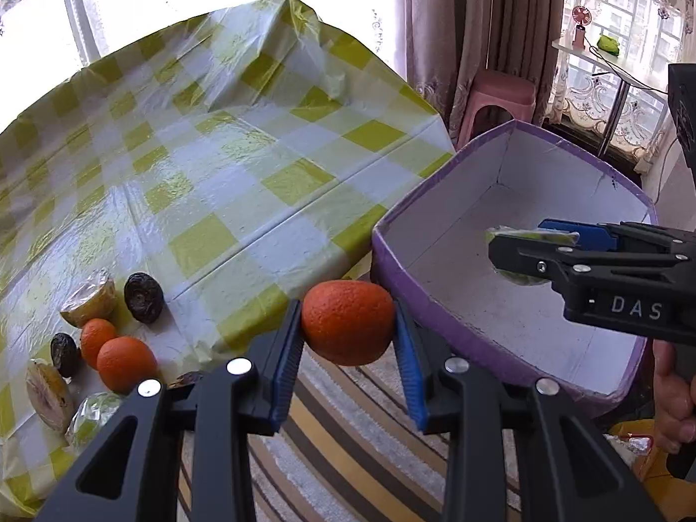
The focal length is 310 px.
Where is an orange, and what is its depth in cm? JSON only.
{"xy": [346, 318], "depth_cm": 10.4}
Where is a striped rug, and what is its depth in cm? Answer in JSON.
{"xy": [349, 477], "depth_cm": 11.8}
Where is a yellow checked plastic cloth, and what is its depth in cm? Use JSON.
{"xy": [232, 155], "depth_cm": 34.5}
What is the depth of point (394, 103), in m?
0.377
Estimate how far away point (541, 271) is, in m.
0.119
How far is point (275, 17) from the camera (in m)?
0.372
